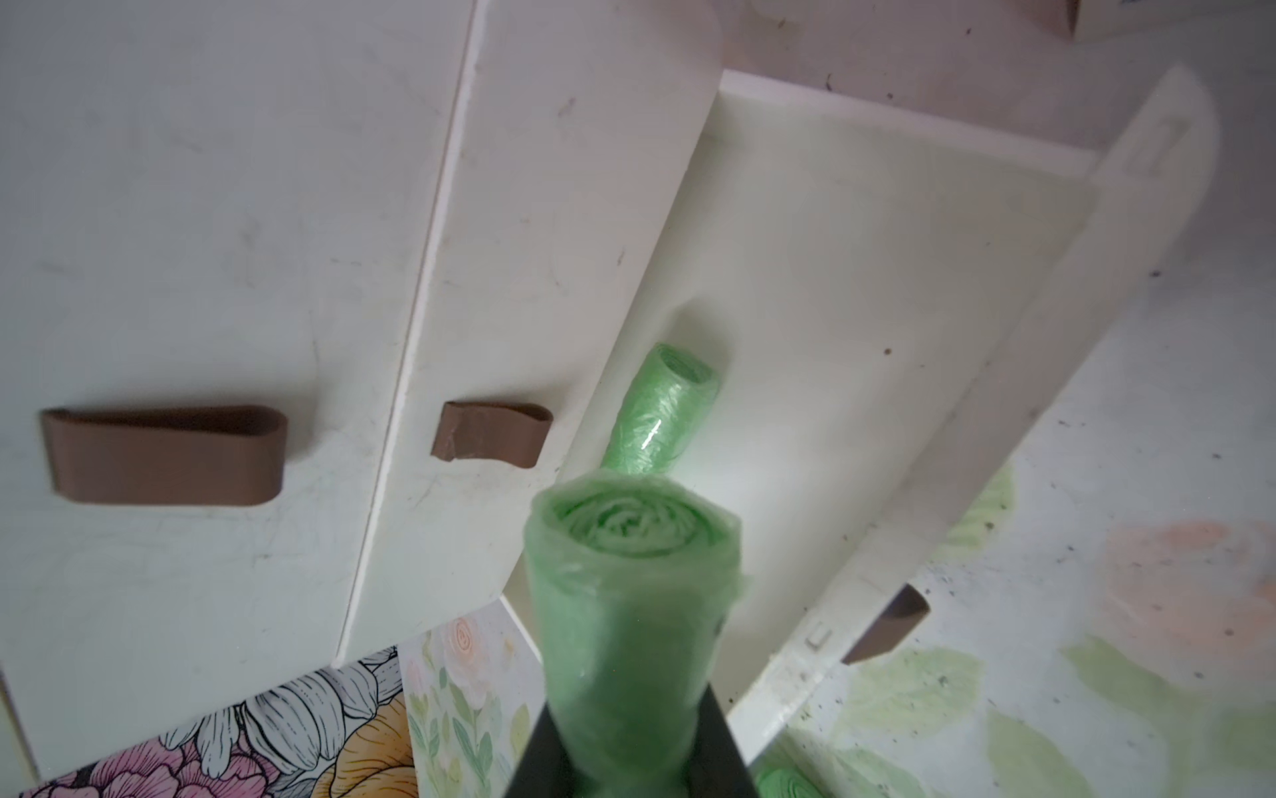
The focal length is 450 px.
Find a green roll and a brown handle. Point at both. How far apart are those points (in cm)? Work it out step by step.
Green roll: at (670, 394), depth ≈ 19.2 cm
Brown handle: at (179, 455), depth ≈ 9.3 cm
Gap across the image ≈ 11.4 cm
Depth gap = 19.2 - 9.3 = 9.9 cm
Distance = sqrt(gap across the image^2 + depth gap^2) = sqrt(11.4^2 + 9.9^2) = 15.1 cm
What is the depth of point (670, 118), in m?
0.132
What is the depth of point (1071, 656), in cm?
14.9
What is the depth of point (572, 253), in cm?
13.6
